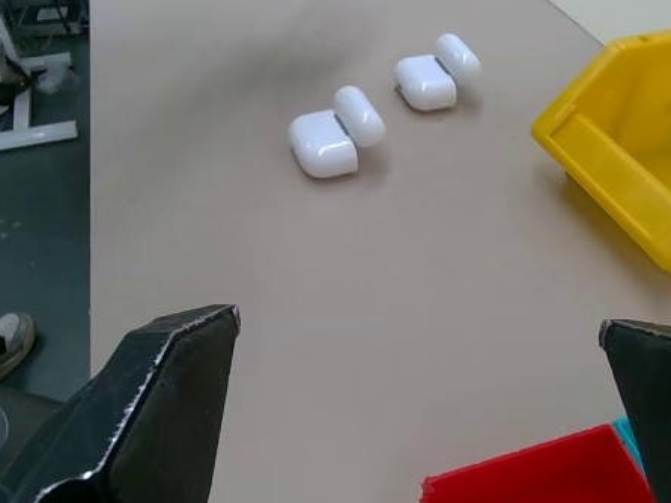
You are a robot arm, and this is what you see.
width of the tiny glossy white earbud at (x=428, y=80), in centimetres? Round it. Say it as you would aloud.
five centimetres
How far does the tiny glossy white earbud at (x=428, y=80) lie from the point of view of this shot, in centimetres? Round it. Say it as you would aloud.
thirty-seven centimetres
